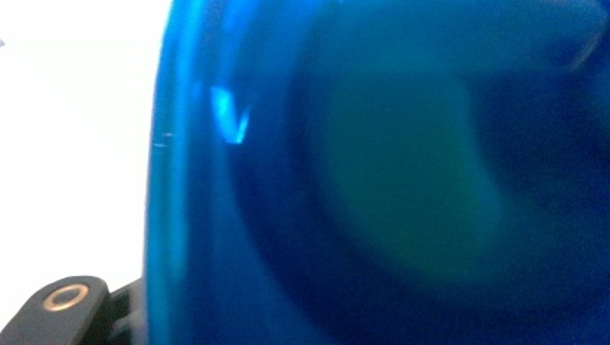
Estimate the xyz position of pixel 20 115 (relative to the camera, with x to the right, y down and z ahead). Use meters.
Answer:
(-0.192, -0.039, 0.209)

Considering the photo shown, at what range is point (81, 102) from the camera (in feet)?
0.69

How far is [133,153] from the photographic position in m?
0.20

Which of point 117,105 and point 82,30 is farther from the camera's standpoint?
point 82,30

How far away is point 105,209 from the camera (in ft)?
0.61

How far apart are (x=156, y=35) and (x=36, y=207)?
141mm

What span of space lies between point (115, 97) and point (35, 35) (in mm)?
91

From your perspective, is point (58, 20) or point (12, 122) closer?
point (12, 122)

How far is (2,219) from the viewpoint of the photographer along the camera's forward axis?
0.18 meters

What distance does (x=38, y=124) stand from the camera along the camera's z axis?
20.6cm

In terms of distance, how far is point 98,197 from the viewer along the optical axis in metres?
0.19

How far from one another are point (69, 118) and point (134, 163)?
60 millimetres

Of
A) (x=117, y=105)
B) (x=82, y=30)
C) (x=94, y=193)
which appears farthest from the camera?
(x=82, y=30)

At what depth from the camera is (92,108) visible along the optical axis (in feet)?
0.69

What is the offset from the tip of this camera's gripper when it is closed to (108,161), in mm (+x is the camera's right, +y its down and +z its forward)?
(-134, -15, 83)

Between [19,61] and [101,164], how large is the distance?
11.3 centimetres

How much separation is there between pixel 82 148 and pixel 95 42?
8.8cm

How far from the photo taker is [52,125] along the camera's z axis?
8.11 inches

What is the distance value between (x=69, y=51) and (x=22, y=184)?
10.4 cm

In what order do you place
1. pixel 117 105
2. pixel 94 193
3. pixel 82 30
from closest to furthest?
1. pixel 94 193
2. pixel 117 105
3. pixel 82 30

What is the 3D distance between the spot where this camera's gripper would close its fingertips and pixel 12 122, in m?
0.23

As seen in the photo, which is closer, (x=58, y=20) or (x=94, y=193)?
(x=94, y=193)

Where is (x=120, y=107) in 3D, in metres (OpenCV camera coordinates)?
(-0.126, -0.045, 0.210)

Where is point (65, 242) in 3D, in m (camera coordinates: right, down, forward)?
(-0.138, 0.040, 0.179)

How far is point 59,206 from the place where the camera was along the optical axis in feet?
0.61
